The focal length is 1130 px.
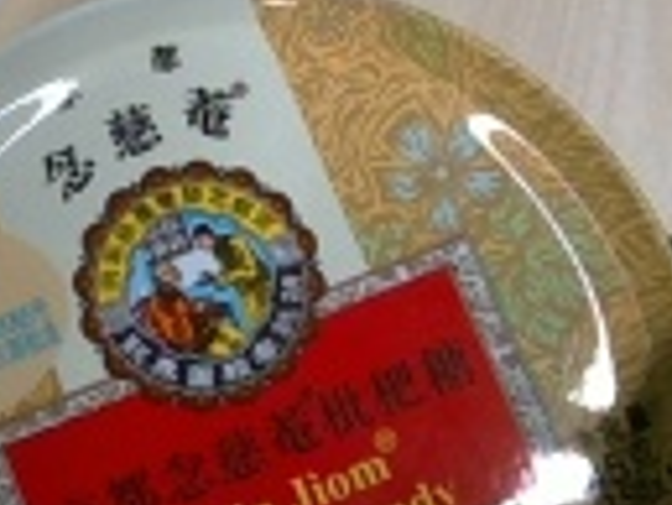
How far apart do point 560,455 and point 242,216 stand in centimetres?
2.8

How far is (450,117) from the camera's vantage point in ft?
0.278

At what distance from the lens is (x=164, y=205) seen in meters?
0.079

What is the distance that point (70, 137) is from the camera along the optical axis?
0.079 meters

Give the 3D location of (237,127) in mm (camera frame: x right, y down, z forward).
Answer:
(-7, -9, 81)

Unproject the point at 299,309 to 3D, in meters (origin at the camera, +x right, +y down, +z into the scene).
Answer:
(-0.003, 0.004, 0.080)

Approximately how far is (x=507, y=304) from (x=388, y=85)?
0.018 meters

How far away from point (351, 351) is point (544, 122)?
0.88 inches

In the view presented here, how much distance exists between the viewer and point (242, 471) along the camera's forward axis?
7.8cm

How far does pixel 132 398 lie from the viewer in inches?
3.04

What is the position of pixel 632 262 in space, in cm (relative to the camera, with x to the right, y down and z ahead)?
(2.1, 0.1, 8.7)

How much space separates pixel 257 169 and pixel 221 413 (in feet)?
0.057

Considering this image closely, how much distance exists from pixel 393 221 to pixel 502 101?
12 mm

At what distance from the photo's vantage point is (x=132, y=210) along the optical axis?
0.079 metres

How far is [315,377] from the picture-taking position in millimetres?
80

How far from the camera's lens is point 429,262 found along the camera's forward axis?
83mm

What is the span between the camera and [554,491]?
83 mm

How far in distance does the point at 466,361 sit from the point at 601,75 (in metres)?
0.133
